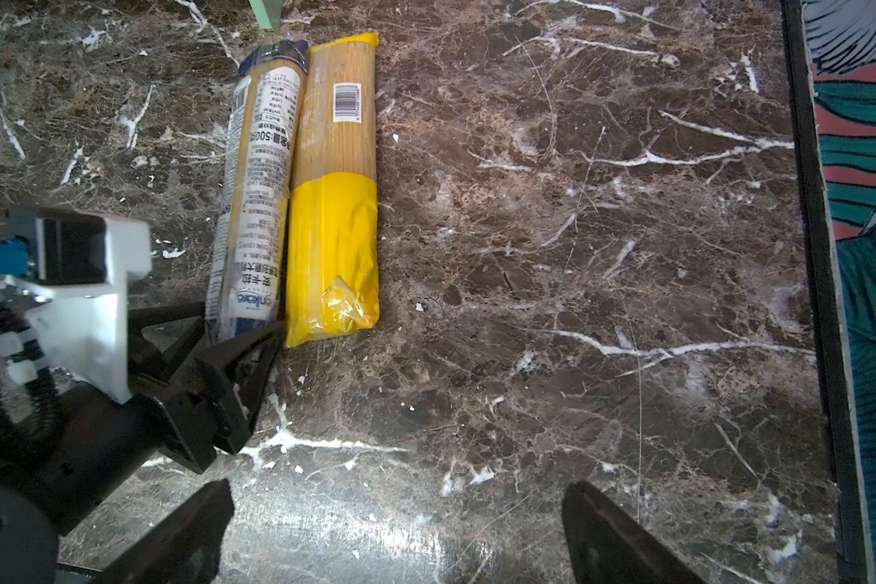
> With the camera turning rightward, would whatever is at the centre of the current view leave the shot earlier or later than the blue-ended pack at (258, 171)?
later
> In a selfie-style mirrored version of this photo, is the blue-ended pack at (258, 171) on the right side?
yes
